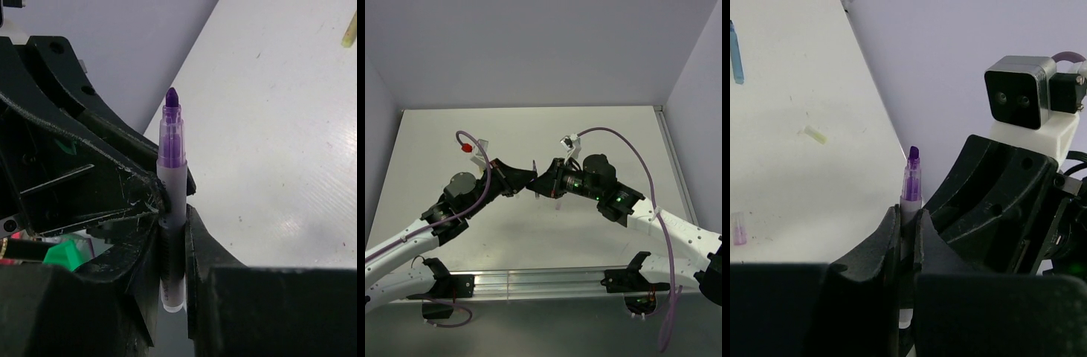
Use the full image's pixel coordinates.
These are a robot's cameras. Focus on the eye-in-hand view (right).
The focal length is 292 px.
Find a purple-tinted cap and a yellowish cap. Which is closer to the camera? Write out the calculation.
Purple-tinted cap: at (738, 227), depth ≈ 34.9 cm
Yellowish cap: at (815, 135), depth ≈ 50.7 cm
Compare the depths: 34.9 < 50.7
Closer to the camera: purple-tinted cap
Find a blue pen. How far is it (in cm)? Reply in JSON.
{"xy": [735, 52], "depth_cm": 41.8}
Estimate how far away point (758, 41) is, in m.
0.469
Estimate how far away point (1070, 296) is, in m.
0.034
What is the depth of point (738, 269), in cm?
3.5
